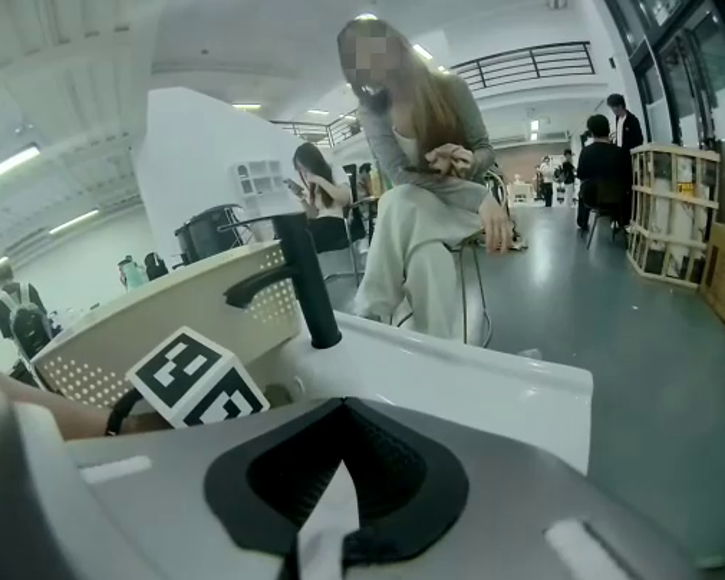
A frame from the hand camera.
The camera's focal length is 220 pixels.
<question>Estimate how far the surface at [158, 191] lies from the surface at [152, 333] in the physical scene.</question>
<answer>about 3.36 meters</answer>
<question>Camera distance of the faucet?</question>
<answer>about 0.25 meters</answer>
